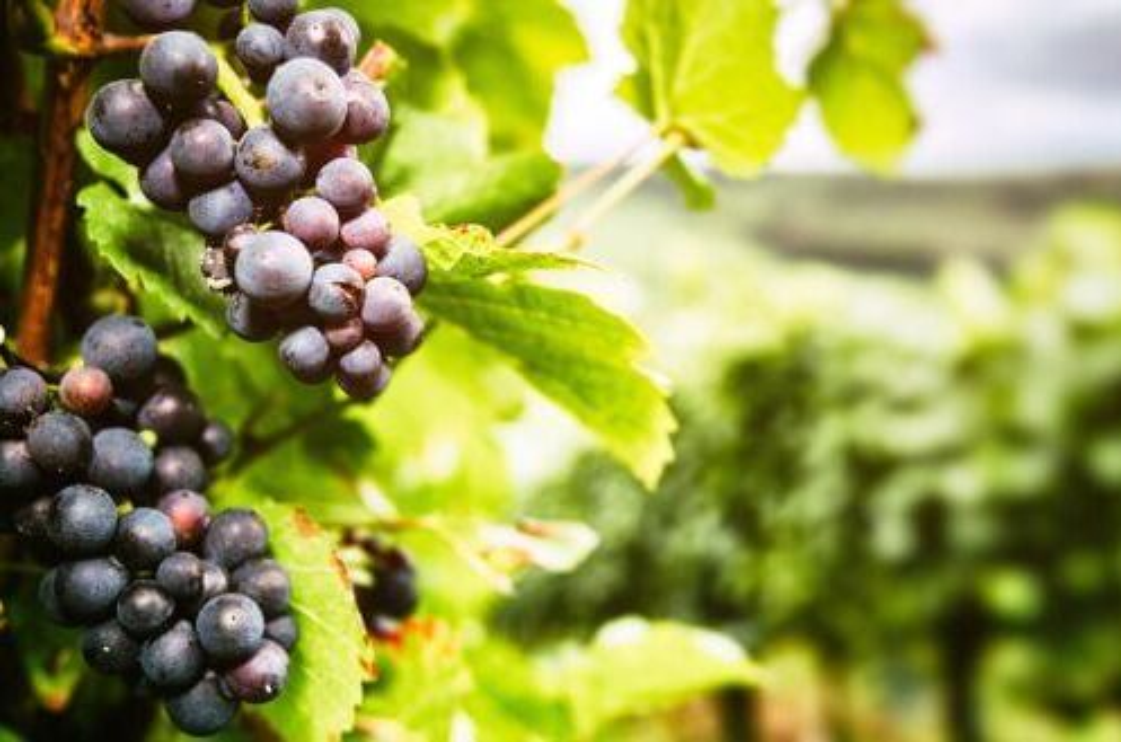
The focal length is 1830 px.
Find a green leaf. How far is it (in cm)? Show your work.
Pixel: (569, 361)
Endpoints: (434, 280), (671, 447)
Apparent size = √((671 − 434)² + (447 − 280)²) = 290 px
Real size ≈ 6.3 cm
Depth = focal length × real size / apparent size = 1830 × 6.3 / 290 = 39.8 cm
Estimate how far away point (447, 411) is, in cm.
53.8
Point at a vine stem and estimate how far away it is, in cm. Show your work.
Pixel: (565, 197)
Endpoints: (497, 244), (646, 138)
Apparent size = √((646 − 497)² + (244 − 138)²) = 183 px
Real size ≈ 4.1 cm
Depth = focal length × real size / apparent size = 1830 × 4.1 / 183 = 41.0 cm
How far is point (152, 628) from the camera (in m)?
0.331
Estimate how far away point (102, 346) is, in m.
0.347
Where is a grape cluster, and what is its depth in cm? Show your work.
Pixel: (386, 587)
Endpoints: (386, 546), (386, 634)
Apparent size = 634 − 546 = 88 px
Real size ≈ 2.0 cm
Depth = focal length × real size / apparent size = 1830 × 2.0 / 88 = 41.6 cm
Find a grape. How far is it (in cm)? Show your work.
Pixel: (307, 100)
Endpoints: (287, 62), (325, 136)
Apparent size = √((325 − 287)² + (136 − 62)²) = 83 px
Real size ≈ 1.5 cm
Depth = focal length × real size / apparent size = 1830 × 1.5 / 83 = 33.1 cm
